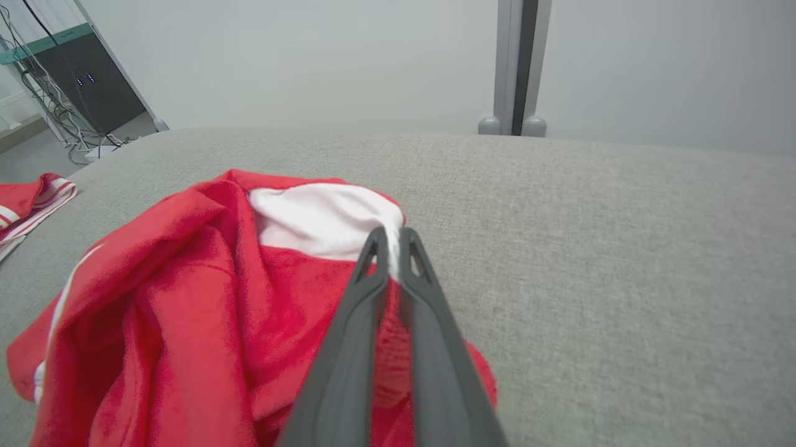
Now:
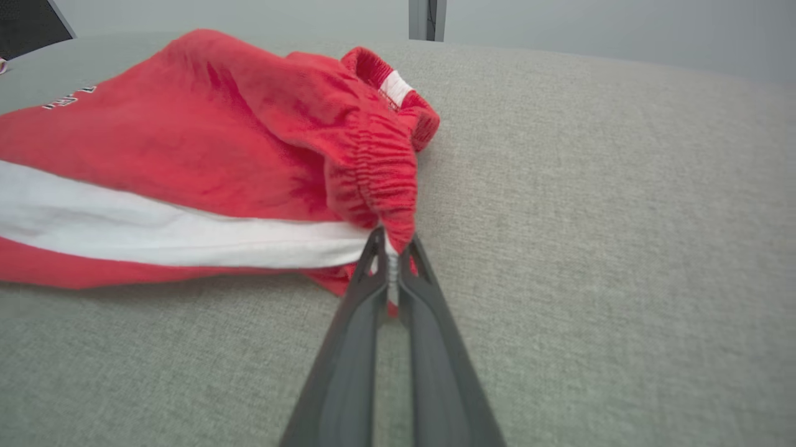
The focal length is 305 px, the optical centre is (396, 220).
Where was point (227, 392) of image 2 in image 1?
out of view
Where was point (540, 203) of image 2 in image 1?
out of view
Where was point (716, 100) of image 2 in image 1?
out of view
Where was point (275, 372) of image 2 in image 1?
out of view
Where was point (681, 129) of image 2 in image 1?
out of view
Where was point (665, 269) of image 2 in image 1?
out of view
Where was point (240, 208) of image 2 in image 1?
out of view
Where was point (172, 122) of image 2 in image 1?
out of view
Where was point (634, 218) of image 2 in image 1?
out of view
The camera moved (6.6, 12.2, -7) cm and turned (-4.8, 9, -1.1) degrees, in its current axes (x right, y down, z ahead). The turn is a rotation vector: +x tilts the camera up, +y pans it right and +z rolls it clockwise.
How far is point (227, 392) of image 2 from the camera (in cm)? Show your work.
Same point in image 1: out of view, so can't triangulate
Depth by eye ~ 10.5 cm
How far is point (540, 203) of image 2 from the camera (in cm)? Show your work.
Same point in image 1: out of view, so can't triangulate
Depth by eye ~ 15.2 cm
